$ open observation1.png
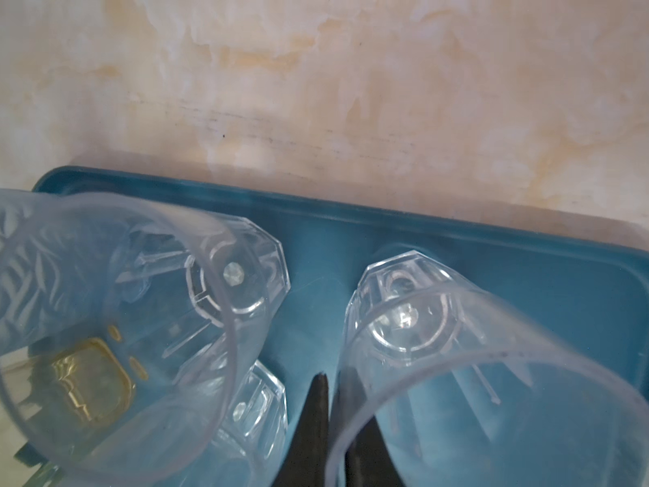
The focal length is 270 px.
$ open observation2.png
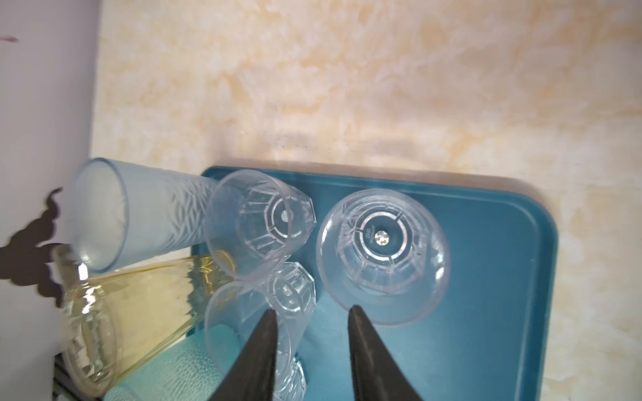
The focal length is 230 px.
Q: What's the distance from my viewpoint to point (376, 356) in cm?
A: 6.6
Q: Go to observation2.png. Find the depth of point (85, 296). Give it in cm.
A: 19.7
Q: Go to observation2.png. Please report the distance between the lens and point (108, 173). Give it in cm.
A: 16.6
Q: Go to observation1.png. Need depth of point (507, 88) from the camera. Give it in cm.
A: 13.8
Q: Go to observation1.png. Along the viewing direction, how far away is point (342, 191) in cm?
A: 16.0
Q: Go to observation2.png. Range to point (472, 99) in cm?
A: 20.8
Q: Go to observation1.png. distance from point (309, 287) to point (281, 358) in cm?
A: 4.7
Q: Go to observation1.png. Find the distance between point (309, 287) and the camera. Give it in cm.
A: 16.6
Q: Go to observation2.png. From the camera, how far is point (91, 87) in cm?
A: 45.0
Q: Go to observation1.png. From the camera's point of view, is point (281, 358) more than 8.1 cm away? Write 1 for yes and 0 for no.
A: 1
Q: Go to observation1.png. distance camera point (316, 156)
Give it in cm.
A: 16.0
